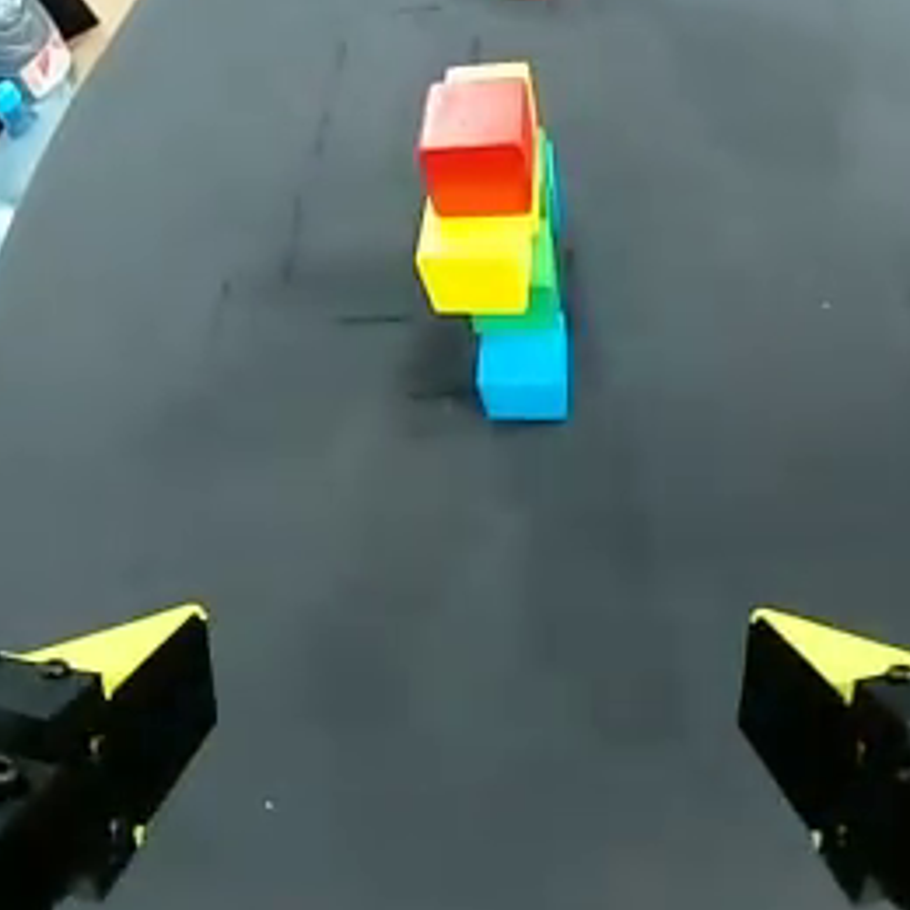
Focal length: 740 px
Check whether the width of the red cube near (477, 145) is under 1.8 cm. Return a boolean. False
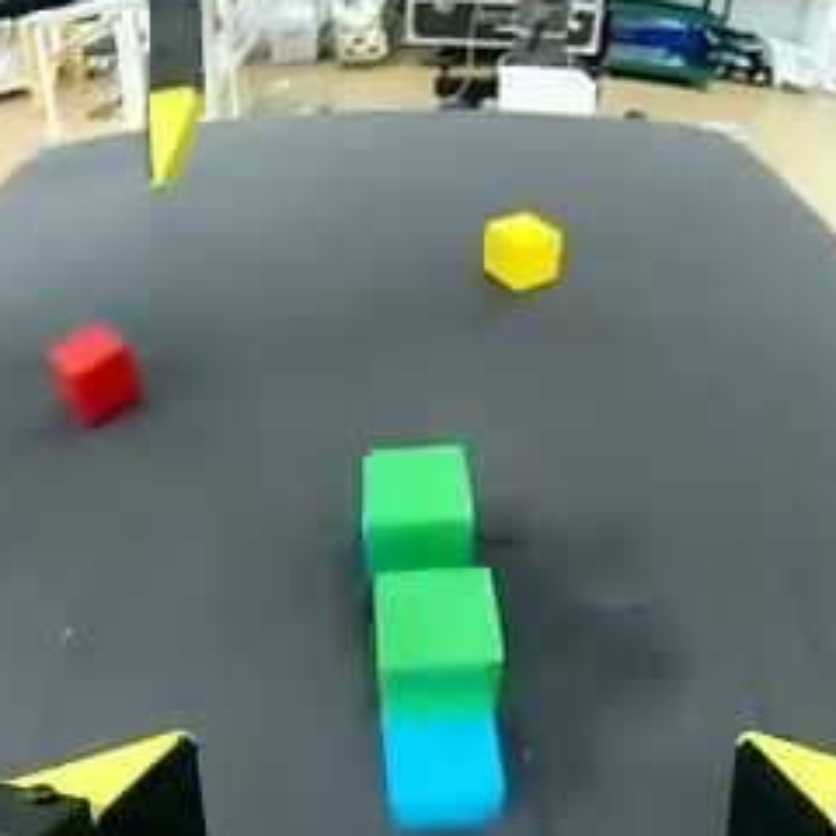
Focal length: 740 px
Check whether the width of the green cube near (437, 614) is under 5.2 cm. Return a boolean. True
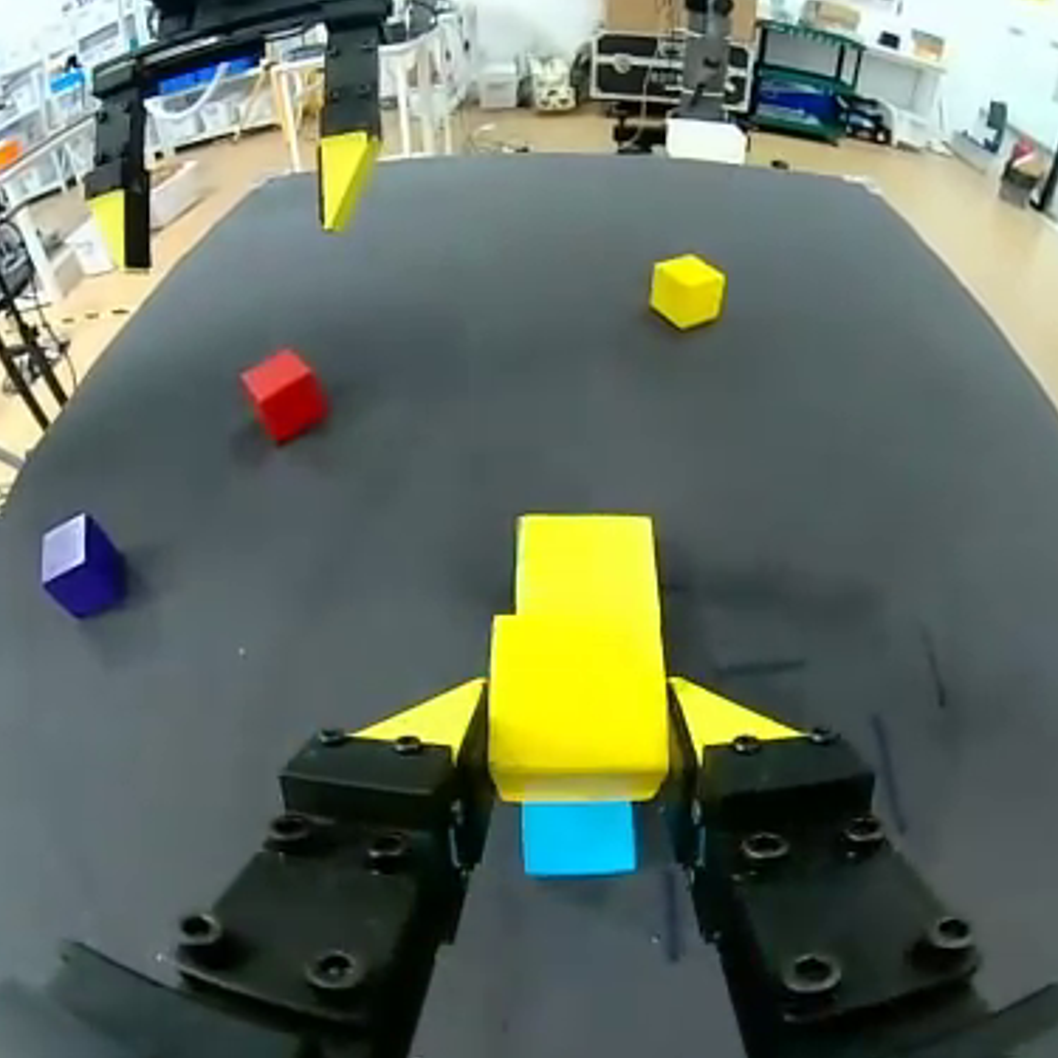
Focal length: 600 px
Check whether the width of the yellow cube near (684, 286) is under 3 cm. Return a boolean. False
